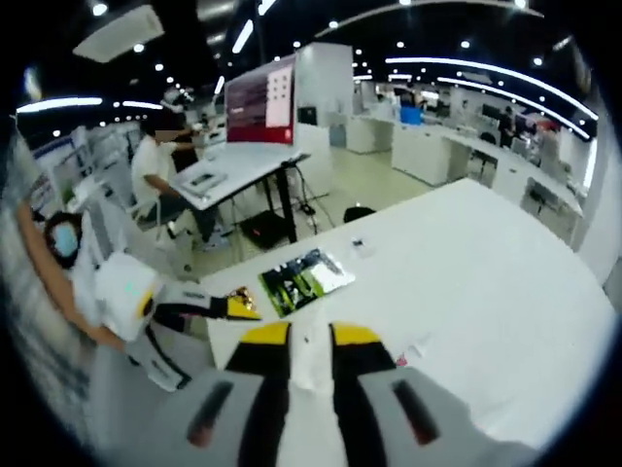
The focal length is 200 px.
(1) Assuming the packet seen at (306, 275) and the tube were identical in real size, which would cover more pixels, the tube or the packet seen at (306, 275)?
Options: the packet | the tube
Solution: the tube
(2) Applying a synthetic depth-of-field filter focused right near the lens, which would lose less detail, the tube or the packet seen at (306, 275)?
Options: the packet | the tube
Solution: the tube
